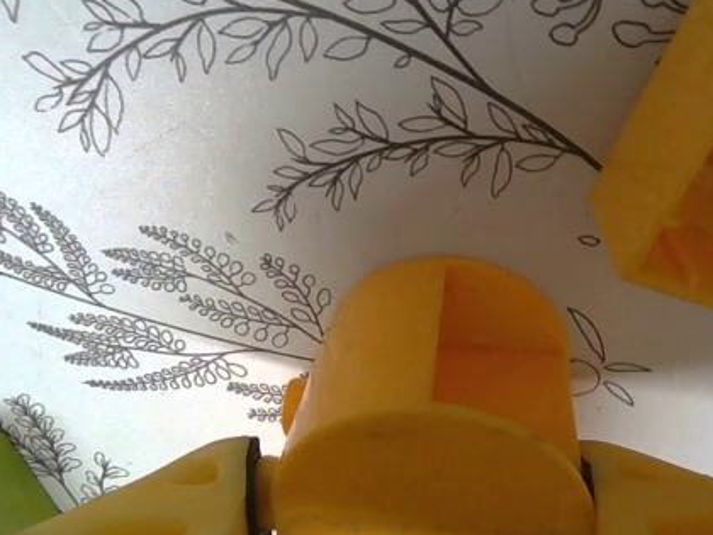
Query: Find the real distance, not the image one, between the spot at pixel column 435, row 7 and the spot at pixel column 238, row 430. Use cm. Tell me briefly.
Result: Around 8.0 centimeters.
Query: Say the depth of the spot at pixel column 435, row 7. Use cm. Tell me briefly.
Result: 7.7 centimeters.
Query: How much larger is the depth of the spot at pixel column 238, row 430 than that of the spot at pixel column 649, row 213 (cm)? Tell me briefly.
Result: Estimated 5.6 centimeters.
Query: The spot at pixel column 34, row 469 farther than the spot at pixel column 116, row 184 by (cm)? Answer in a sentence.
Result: Depth difference is 3.7 centimeters.
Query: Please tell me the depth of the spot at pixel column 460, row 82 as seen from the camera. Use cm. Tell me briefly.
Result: About 8.2 centimeters from the camera.
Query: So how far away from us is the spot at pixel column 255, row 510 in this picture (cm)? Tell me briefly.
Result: About 7.7 centimeters.
